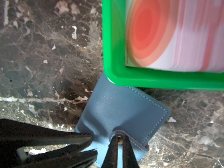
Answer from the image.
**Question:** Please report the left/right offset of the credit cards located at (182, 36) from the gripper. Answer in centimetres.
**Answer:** Best guess: 3 centimetres right.

